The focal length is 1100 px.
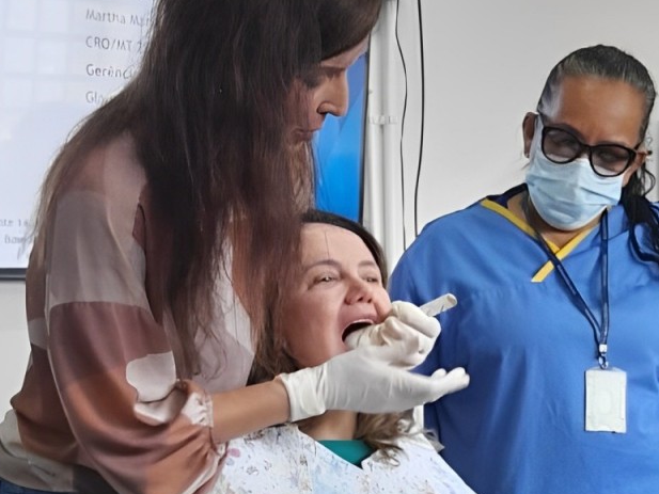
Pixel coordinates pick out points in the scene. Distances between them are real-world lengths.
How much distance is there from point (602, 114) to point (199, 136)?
80cm

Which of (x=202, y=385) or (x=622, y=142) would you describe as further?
(x=622, y=142)

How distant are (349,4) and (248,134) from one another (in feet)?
0.57

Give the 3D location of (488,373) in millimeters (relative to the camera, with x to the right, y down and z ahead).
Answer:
(227, 182, 1561)

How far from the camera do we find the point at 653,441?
1575mm

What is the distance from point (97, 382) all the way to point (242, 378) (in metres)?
0.19

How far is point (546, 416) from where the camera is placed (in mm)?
1533

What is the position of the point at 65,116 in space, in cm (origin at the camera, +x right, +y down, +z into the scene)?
(-54, -27, 227)

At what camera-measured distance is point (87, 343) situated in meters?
0.97

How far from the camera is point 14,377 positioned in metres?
2.23

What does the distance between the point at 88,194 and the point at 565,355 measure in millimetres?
815

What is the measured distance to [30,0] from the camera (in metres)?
2.23

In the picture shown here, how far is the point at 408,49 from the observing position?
276 centimetres

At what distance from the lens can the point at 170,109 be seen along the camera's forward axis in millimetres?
1030

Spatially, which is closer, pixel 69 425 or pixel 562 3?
pixel 69 425

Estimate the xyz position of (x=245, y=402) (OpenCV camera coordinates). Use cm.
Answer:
(-8, 15, 105)

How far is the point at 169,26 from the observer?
1.06 metres

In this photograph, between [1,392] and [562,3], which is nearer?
[1,392]

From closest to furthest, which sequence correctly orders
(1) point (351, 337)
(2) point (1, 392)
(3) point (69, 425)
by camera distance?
1. (3) point (69, 425)
2. (1) point (351, 337)
3. (2) point (1, 392)

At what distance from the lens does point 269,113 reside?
1042mm

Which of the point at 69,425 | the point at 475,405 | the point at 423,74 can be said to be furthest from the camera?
the point at 423,74

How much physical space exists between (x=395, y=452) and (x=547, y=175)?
1.85ft

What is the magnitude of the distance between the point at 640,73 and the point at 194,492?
999 mm
